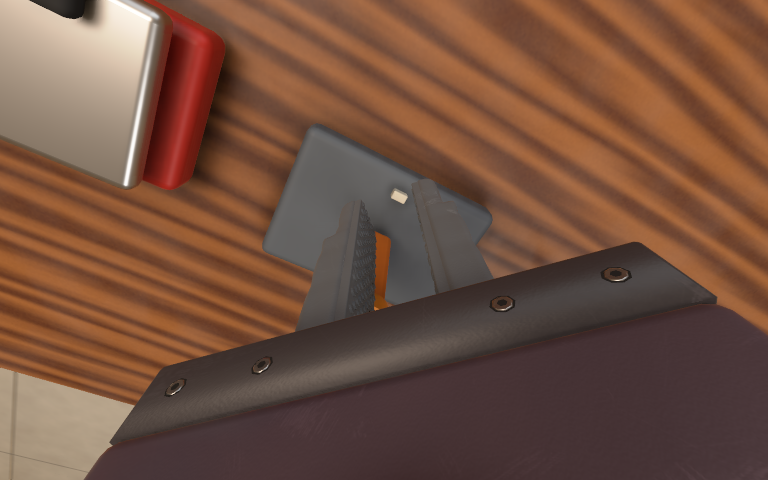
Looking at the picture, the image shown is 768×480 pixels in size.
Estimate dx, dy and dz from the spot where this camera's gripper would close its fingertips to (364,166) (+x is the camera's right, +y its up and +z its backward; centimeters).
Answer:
(-1.7, 3.2, -4.1)

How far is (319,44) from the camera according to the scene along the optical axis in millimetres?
213

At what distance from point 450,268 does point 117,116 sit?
0.631ft

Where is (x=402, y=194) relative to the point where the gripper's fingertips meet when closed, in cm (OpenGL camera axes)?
(0.7, 1.5, -4.4)

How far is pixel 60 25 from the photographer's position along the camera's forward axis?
0.541 feet

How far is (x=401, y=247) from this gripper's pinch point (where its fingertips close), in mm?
72

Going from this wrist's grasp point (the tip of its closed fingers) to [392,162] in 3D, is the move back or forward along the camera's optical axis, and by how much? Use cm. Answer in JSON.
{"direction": "forward", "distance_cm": 4.9}

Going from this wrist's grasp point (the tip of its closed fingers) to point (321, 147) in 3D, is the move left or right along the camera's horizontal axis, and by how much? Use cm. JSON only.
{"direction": "left", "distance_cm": 4.4}

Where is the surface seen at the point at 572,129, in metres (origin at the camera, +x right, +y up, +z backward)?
(0.127, 0.074, -0.238)

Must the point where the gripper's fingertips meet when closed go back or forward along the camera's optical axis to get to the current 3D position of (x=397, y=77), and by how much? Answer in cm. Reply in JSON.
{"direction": "forward", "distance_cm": 3.7}

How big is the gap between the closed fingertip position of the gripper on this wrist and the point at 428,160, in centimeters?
7.8

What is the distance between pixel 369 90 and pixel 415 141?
44mm

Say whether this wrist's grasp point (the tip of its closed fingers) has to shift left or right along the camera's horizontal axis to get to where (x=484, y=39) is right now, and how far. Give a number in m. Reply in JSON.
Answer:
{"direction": "right", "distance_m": 0.056}

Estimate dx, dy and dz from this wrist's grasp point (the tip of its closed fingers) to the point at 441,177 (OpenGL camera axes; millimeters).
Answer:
(36, 30, -67)

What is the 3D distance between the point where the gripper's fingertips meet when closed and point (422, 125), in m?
0.08

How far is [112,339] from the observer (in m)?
0.32

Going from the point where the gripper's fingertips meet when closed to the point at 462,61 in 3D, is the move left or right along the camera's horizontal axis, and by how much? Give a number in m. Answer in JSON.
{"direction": "right", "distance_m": 0.044}

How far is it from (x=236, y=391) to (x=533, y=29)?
0.24 m

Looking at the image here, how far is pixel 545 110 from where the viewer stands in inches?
9.13

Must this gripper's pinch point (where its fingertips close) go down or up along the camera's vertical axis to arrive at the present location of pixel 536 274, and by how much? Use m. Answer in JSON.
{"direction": "down", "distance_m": 0.022}
